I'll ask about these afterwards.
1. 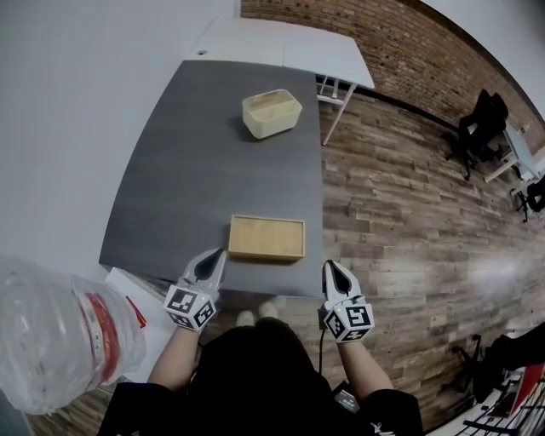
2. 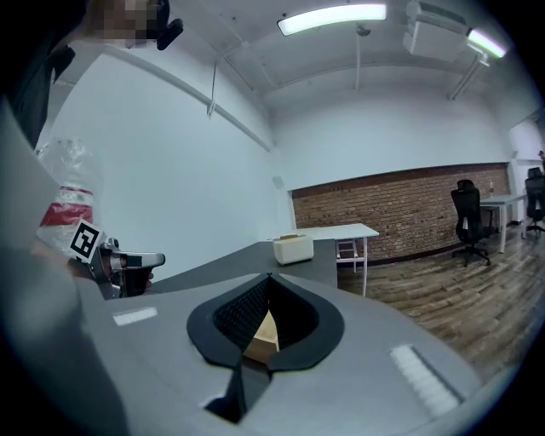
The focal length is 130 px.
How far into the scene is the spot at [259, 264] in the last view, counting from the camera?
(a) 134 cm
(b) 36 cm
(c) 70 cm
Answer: c
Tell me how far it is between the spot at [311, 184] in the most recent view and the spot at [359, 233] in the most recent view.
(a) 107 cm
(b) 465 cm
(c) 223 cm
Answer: a
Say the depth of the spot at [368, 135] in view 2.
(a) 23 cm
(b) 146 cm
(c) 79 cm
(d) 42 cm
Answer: b
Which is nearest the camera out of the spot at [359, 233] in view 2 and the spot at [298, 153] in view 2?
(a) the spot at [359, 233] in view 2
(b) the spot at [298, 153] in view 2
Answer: a
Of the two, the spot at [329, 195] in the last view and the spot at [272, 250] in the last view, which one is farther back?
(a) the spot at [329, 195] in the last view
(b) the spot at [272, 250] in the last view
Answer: a
